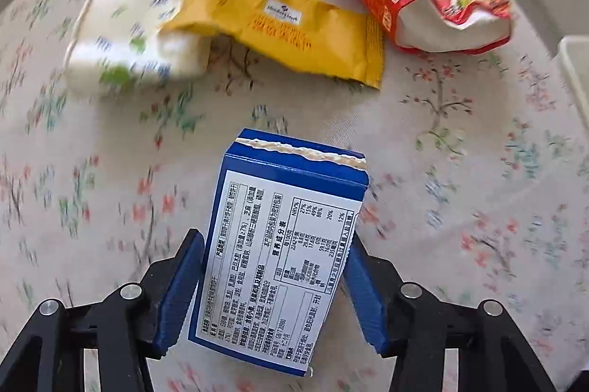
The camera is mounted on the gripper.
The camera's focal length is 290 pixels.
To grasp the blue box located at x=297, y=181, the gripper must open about 5.1cm.
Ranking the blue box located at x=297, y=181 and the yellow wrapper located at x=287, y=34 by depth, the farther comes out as the yellow wrapper.
